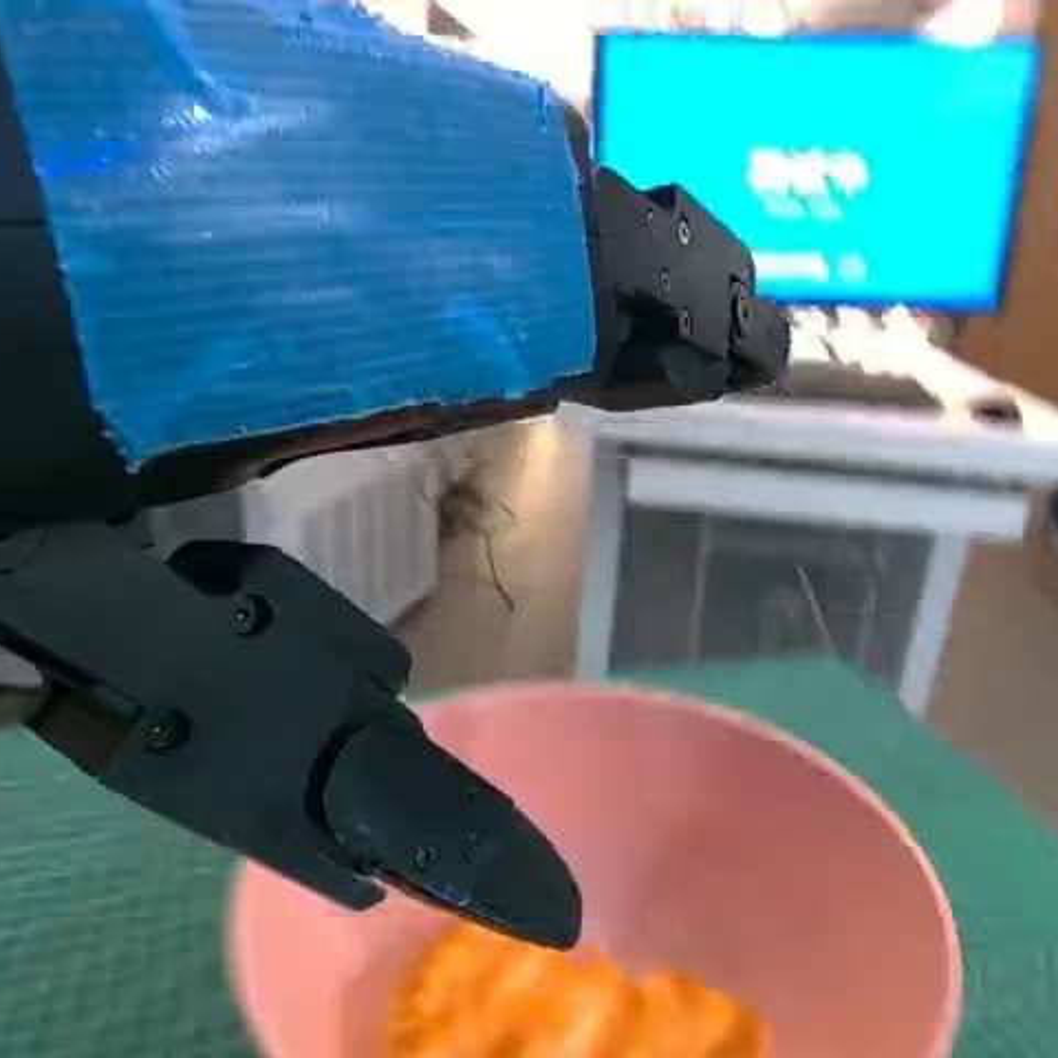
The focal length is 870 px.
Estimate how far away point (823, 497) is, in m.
1.10
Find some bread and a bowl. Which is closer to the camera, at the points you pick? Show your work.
Bread: at (556, 1010), depth ≈ 23.3 cm
Bowl: at (818, 860), depth ≈ 27.7 cm
Compare the depths: 23.3 < 27.7
Closer: bread
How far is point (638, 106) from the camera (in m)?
1.10
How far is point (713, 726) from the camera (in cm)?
31.4
